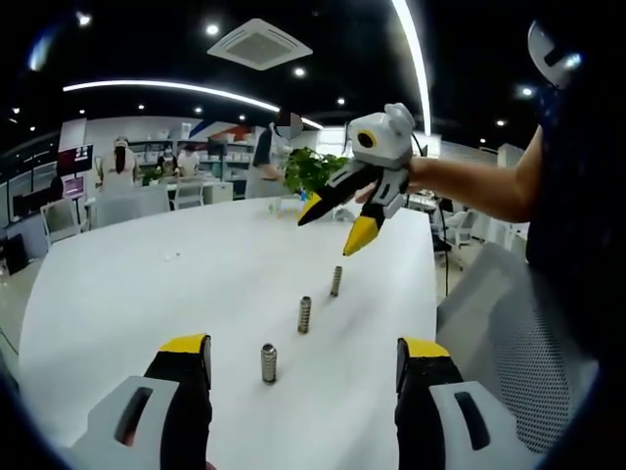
- The spot at pixel column 198, row 142 is less than 24 feet from camera, true?
- yep
- Quick check: how far is the spot at pixel column 187, row 199 from the spot at pixel column 369, row 204? (in feet) Answer in a sentence.
- The vector from the spot at pixel column 187, row 199 to the spot at pixel column 369, row 204 has a length of 10.1 feet.
- What's the as-the-crow-flies distance from the spot at pixel column 294, row 76 to the spot at pixel column 198, row 142? (in feet) Answer in a sentence.
- A straight line from the spot at pixel column 294, row 76 to the spot at pixel column 198, row 142 would be 8.6 feet long.
- dist the spot at pixel column 271, row 358 to the spot at pixel column 316, row 141? (in feet) Answer in a sentence.
- The spot at pixel column 271, row 358 and the spot at pixel column 316, row 141 sit about 19.2 feet from each other.
- At what distance from the camera does the spot at pixel column 187, row 199 appear? (in feet) Answer in a sentence.
- Relative to the camera, the spot at pixel column 187, row 199 sits at a depth of 8.6 feet.
